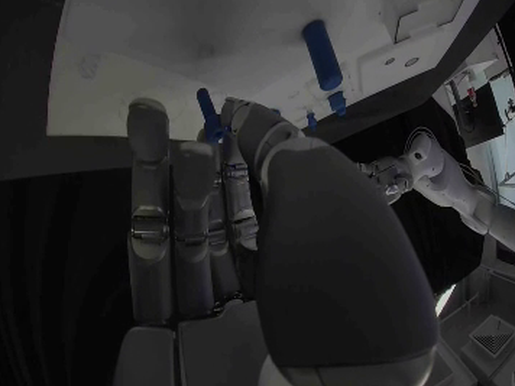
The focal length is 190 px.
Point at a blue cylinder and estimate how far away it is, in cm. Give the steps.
Location: (317, 38)
Endpoints: (311, 22), (333, 89)
Span in the image = sqrt((333 - 311)**2 + (89 - 22)**2) = 71 px
Physical span ~ 3.9 cm
Depth = focal length * physical span / span in the image = 190 * 3.9 / 71 = 10.4 cm
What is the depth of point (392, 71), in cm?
23.6
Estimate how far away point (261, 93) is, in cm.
20.7
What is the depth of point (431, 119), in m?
1.199
